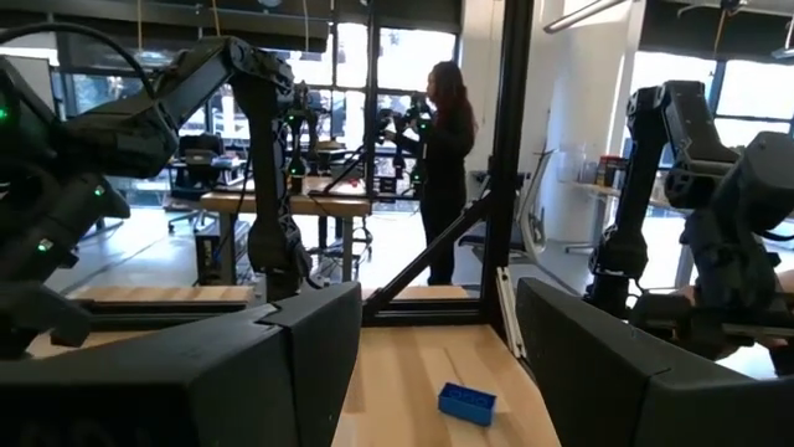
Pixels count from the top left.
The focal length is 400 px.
Q: Let's figure out how wide the blue block is.
A: 3.6 cm.
Q: So how far away from us is the blue block in this picture?
A: 47.5 cm.
Q: Check the length of the blue block.
A: 6.8 cm.
